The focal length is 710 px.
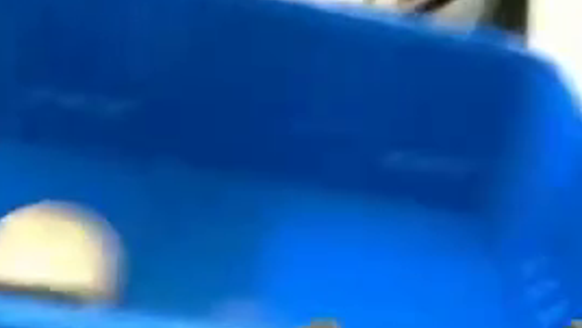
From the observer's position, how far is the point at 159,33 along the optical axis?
66.5 centimetres

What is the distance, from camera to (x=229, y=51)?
67.0 cm

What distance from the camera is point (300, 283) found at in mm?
635

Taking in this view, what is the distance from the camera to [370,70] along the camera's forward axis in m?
0.674

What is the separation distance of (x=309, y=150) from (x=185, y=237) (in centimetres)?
15.1

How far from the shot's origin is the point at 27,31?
670mm

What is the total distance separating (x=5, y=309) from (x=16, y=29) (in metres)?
0.417

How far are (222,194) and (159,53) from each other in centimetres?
14.5

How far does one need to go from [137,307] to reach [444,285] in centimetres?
27.9

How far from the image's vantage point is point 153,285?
1.992 ft

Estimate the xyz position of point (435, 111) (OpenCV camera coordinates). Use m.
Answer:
(0.144, -0.051, 0.693)

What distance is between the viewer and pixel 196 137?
71.6cm

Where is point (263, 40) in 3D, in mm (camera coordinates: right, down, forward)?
(-21, -111, 664)

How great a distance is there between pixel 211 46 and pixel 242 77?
3.9 cm

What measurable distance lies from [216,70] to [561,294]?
371mm

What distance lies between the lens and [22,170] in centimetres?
69.8

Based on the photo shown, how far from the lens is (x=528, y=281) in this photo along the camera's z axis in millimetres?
627

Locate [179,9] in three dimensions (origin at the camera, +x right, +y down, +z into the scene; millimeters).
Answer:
(-94, -133, 655)
